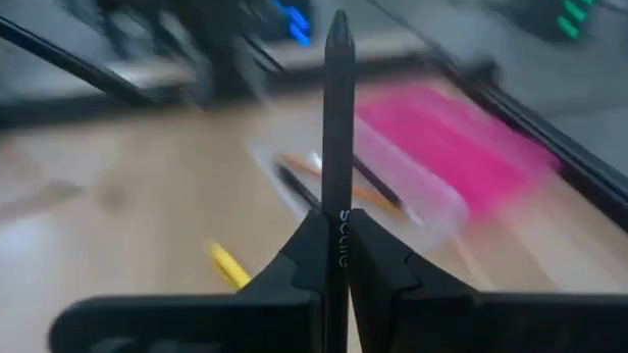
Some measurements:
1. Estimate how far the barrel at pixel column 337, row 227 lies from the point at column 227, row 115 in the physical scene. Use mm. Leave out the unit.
436
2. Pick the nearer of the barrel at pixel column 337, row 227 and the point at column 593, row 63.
barrel at pixel column 337, row 227
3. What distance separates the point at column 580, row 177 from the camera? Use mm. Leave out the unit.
349
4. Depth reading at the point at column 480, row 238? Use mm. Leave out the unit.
310
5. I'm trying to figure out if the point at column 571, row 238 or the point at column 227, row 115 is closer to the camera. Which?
point at column 571, row 238
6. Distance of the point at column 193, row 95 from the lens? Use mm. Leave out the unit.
504
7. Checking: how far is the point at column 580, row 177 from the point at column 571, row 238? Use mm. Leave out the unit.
83
